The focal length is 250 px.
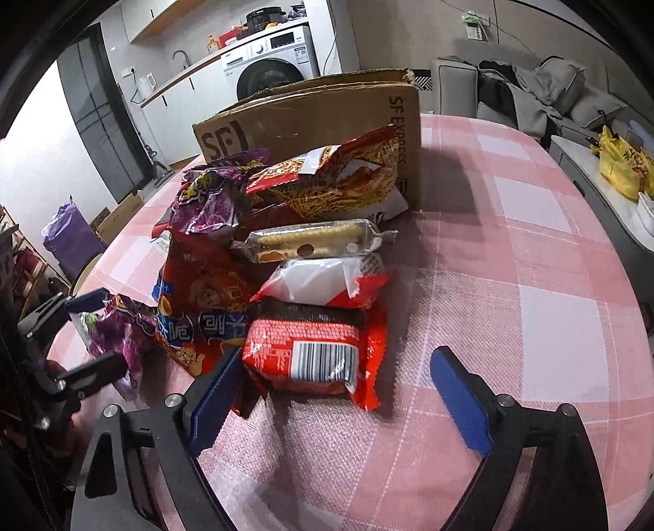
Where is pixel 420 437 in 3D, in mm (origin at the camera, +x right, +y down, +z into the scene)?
(40, 75, 100)

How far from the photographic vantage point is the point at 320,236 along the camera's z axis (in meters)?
0.119

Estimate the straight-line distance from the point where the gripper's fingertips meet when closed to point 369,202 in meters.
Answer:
0.085

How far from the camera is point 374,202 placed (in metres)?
0.142

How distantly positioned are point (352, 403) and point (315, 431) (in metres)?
0.024

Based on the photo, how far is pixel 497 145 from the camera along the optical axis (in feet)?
0.919

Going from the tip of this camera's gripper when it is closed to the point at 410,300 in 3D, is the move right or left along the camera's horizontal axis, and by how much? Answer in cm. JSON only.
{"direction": "right", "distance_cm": 4.3}

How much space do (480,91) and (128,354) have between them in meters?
1.484

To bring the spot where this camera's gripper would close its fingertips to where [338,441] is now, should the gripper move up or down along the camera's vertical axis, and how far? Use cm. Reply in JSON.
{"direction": "down", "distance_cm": 4.2}

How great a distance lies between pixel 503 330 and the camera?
125 millimetres

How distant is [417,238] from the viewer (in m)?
0.181

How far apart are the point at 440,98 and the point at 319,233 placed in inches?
54.02

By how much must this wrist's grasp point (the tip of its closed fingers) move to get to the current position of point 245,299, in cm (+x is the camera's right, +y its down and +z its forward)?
(-5.4, -2.7, 0.5)

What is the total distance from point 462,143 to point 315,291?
1.066 feet

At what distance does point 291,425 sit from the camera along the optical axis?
0.115 metres

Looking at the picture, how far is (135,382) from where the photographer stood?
0.116 metres

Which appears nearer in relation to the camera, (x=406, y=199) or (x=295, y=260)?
(x=295, y=260)

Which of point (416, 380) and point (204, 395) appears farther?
point (416, 380)

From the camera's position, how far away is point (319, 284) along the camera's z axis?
118mm

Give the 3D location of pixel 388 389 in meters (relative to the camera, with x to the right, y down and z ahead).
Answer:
(0.025, 0.055, 0.120)

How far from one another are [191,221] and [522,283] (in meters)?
0.219

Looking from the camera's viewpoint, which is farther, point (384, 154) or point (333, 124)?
point (333, 124)

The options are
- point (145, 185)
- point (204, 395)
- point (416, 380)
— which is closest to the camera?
point (204, 395)

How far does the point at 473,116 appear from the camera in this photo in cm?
95.7

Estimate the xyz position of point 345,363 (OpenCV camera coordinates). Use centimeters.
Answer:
(0.3, 3.5, 10.6)

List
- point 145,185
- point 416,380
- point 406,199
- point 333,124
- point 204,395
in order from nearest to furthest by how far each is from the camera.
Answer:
1. point 204,395
2. point 416,380
3. point 333,124
4. point 406,199
5. point 145,185

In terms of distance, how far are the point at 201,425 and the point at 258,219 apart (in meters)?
0.112
